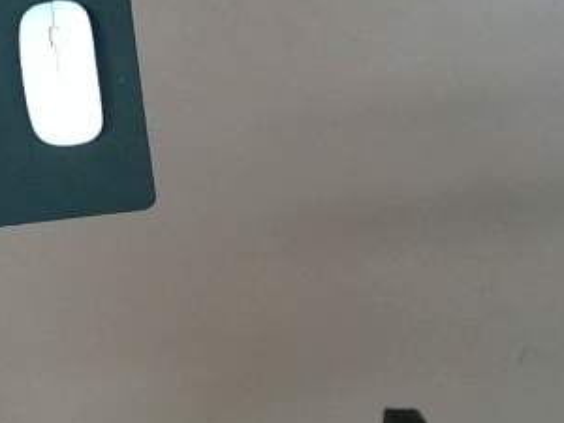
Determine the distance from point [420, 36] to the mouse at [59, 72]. 293 mm.
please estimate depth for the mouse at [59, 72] 562 mm.
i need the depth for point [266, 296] 633 mm.
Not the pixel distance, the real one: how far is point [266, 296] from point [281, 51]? 207 mm.
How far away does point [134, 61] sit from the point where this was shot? 573 mm.
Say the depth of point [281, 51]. 587 mm.
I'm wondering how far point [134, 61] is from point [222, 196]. 133 mm.
